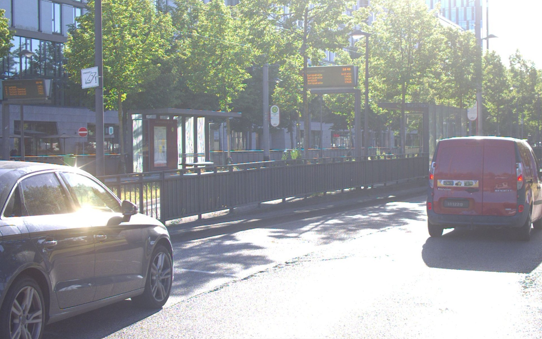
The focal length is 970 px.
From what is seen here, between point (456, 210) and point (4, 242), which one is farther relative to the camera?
point (456, 210)

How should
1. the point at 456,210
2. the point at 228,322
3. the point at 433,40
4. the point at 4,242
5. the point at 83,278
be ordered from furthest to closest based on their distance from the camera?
the point at 433,40, the point at 456,210, the point at 228,322, the point at 83,278, the point at 4,242

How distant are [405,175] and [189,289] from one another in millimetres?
20978

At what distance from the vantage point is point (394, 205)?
2574 centimetres

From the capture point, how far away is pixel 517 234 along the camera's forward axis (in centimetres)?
1619

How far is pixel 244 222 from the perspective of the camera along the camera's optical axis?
58.2 ft

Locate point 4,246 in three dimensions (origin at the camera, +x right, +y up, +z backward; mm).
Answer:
(-1777, -513, -6483)

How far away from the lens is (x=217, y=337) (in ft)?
26.3

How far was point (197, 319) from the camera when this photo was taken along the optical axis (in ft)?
29.2

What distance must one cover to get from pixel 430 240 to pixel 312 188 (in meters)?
6.61

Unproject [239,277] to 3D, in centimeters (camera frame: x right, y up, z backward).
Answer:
(-38, -130, -1178)

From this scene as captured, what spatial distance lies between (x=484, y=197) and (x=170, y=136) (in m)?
27.2

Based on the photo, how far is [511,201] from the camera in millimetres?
15743

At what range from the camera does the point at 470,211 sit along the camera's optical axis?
16.0m

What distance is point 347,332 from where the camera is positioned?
8.12 m

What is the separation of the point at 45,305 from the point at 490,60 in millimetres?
38139

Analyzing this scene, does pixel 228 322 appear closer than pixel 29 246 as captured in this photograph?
No

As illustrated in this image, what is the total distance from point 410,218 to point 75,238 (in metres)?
15.0

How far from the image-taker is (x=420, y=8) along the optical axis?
34.4 meters

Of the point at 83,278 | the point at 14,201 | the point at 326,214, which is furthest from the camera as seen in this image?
the point at 326,214

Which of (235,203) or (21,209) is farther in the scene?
(235,203)

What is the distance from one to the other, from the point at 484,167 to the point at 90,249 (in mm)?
9576

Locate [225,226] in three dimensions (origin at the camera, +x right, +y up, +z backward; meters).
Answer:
(-0.79, -0.99, -17.04)
